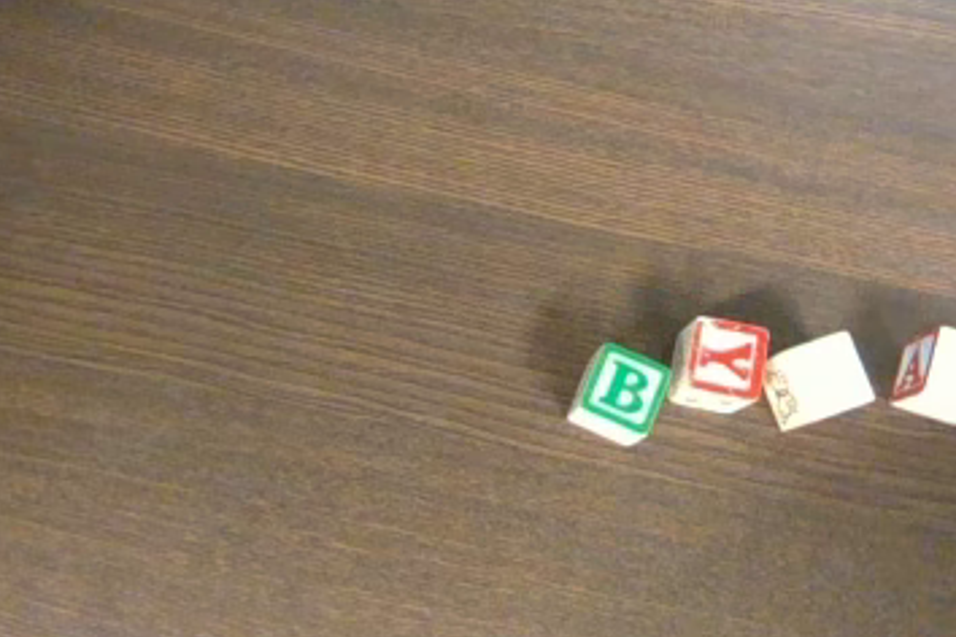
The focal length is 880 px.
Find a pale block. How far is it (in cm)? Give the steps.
Position in the image: (816, 379)
Endpoints: (803, 347), (827, 415)
Span in the image = √((827 - 803)² + (415 - 347)²) = 72 px
Actual span ≈ 2.9 cm
Depth = focal length × actual span / span in the image = 880 × 2.9 / 72 = 35.4 cm
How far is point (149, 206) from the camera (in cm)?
39.3
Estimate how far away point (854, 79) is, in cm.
40.4
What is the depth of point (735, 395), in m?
0.35
